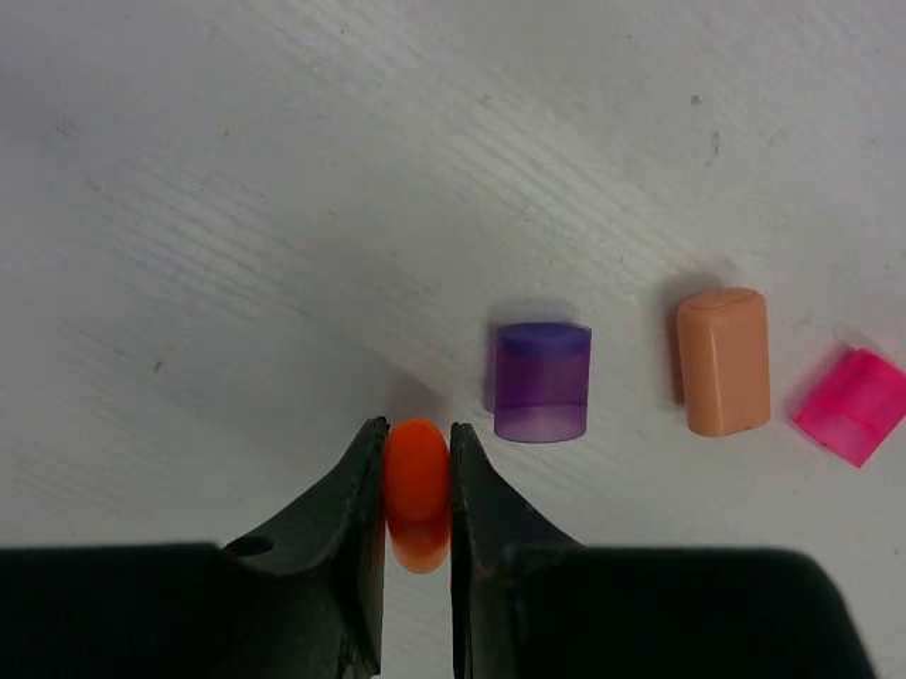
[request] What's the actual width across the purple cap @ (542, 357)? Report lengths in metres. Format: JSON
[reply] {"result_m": 0.025}
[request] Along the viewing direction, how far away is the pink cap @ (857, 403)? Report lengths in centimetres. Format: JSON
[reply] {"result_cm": 16.4}
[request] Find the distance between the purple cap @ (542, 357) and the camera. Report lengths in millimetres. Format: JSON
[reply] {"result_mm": 145}
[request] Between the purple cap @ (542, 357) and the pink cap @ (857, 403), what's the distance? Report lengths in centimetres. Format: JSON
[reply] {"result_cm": 10.0}
